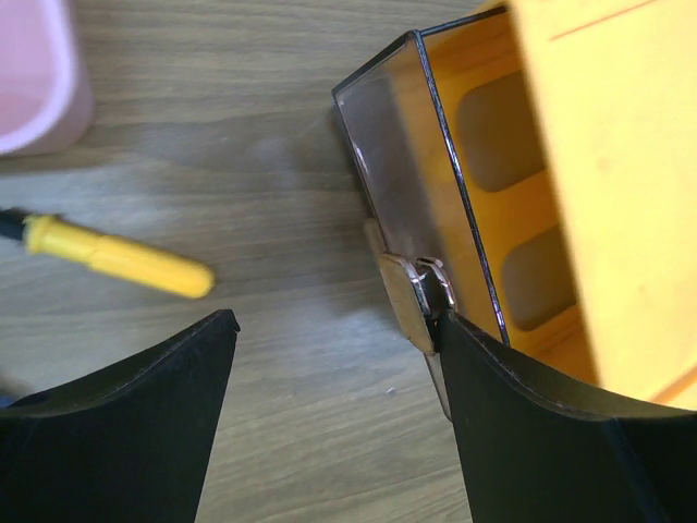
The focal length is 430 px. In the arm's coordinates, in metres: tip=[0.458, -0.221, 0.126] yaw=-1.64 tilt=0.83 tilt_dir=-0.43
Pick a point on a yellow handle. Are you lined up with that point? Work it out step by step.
Yellow handle: at (117, 256)
Where the gripper would land if it went straight down: (274, 279)
Error right in the picture ≈ -0.077 m
Error up in the picture ≈ 0.018 m
Picture right, in the arm's axes = (cos(yaw), sin(yaw)) = (cos(-1.64), sin(-1.64)) = (-0.069, -0.998)
Picture up, in the arm's axes = (-sin(yaw), cos(yaw)) = (0.998, -0.069)
Move = error right · picture right + error up · picture up = -0.077 · (-0.069, -0.998) + 0.018 · (0.998, -0.069) = (0.023, 0.076) m
Target = tip + move = (0.458, -0.221) + (0.023, 0.076) = (0.481, -0.145) m
Distance to move = √(0.023² + 0.076²) = 0.079 m
Lined up (within 0.02 m)? 0.079 ≥ 0.02, so no
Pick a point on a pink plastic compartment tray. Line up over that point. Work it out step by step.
Pink plastic compartment tray: at (37, 49)
Where the gripper would land if it went straight down: (274, 279)
Error right in the picture ≈ -0.105 m
Error up in the picture ≈ 0.110 m
Picture right, in the arm's axes = (cos(yaw), sin(yaw)) = (cos(-1.64), sin(-1.64)) = (-0.069, -0.998)
Picture up, in the arm's axes = (-sin(yaw), cos(yaw)) = (0.998, -0.069)
Move = error right · picture right + error up · picture up = -0.105 · (-0.069, -0.998) + 0.110 · (0.998, -0.069) = (0.117, 0.097) m
Target = tip + move = (0.458, -0.221) + (0.117, 0.097) = (0.575, -0.124) m
Distance to move = √(0.117² + 0.097²) = 0.152 m
Already lined up (within 0.02 m)? 0.152 ≥ 0.02, so no
